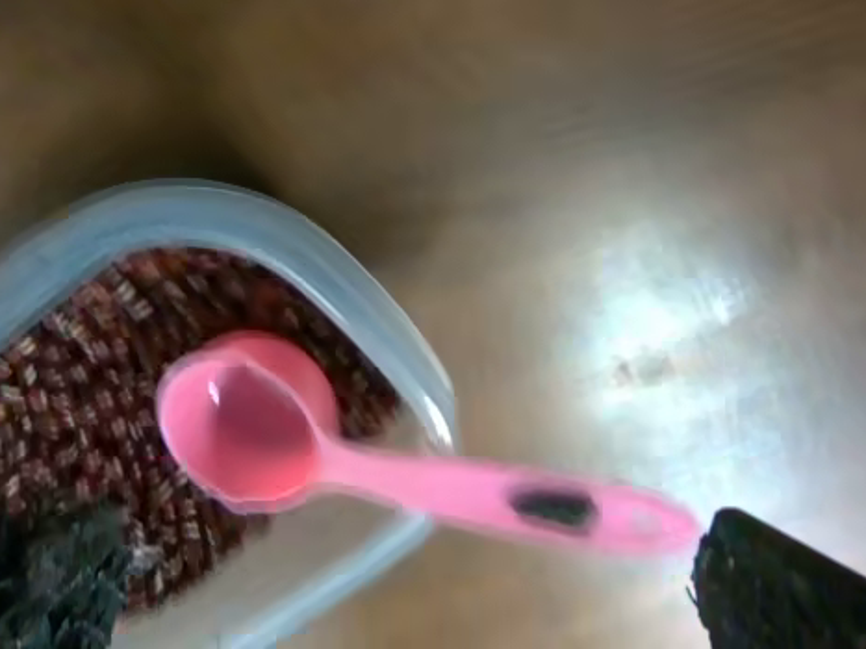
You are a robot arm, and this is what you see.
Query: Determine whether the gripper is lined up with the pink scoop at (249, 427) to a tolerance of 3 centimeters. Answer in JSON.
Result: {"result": false}
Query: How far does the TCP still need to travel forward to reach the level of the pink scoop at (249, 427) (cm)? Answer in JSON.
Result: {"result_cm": 6.8}
